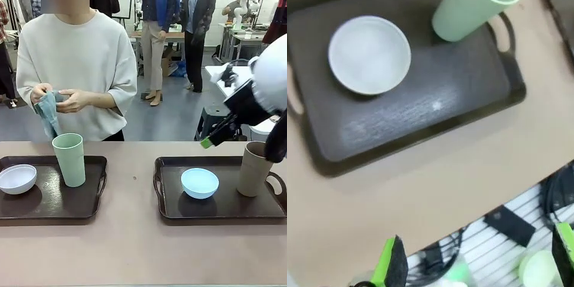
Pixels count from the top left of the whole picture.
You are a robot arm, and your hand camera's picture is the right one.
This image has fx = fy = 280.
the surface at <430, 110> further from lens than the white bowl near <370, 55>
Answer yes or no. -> Yes.
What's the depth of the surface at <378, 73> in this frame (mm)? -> 412 mm.
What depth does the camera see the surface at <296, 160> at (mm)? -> 369 mm.
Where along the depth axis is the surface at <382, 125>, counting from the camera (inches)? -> 16.8 in.
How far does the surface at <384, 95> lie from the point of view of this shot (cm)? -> 43.2 cm.
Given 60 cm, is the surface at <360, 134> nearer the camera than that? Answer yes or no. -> Yes.
